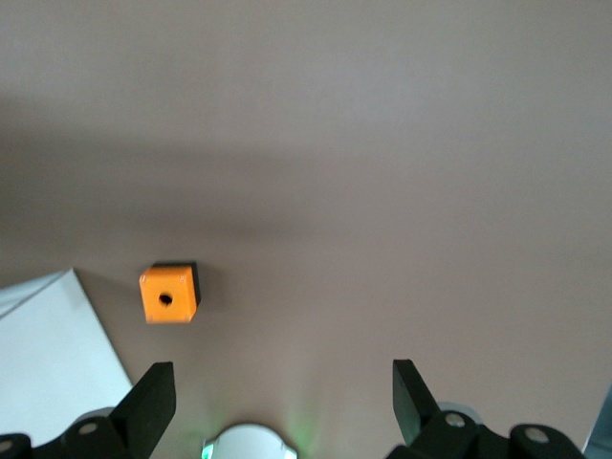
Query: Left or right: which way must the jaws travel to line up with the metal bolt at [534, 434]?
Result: right
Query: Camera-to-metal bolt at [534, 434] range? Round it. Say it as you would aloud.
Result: four inches
